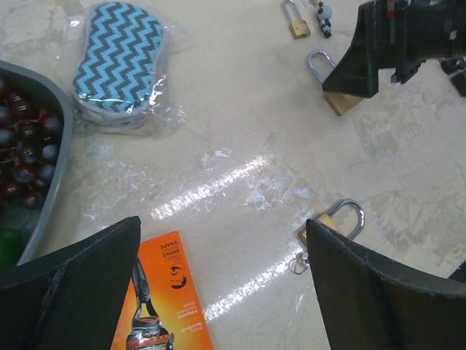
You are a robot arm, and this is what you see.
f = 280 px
If you want to line up with the brass padlock at (352, 202), is it a left or a right move? Answer in JSON.
=> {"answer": "right"}
how far ahead along the gripper direction is the brass padlock at (352, 202)
I need it in cm. Answer in JSON.
=> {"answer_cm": 17.7}
